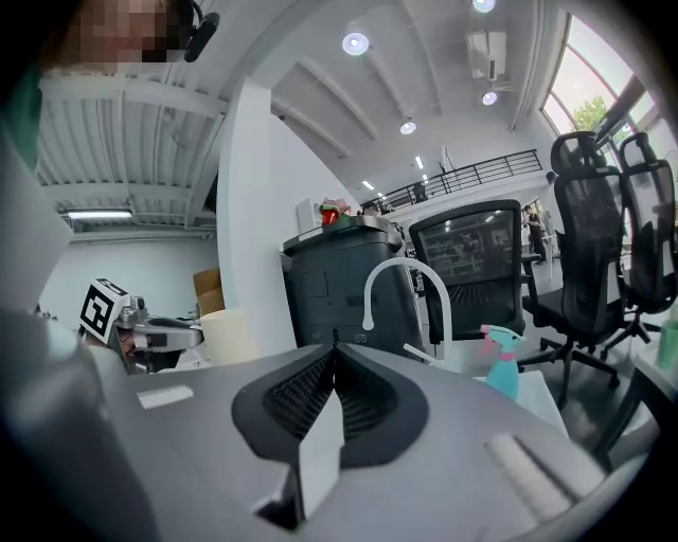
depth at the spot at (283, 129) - 7.0 ft
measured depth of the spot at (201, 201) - 6.8 ft
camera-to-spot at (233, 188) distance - 2.0 ft
